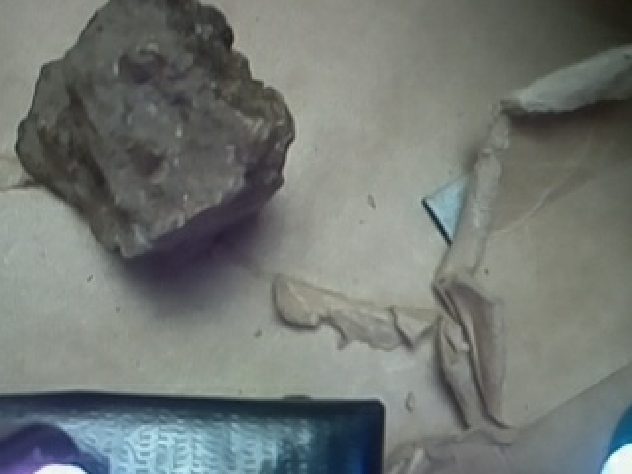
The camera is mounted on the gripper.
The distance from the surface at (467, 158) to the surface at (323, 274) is 3.1 centimetres.
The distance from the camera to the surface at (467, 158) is 10.6 centimetres.
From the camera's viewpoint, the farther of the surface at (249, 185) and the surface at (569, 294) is the surface at (569, 294).
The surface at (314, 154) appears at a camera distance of 10.2 centimetres.
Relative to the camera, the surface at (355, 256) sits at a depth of 10.0 centimetres.
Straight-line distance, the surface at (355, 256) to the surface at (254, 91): 3.5 centimetres.
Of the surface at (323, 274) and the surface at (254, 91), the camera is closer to the surface at (254, 91).
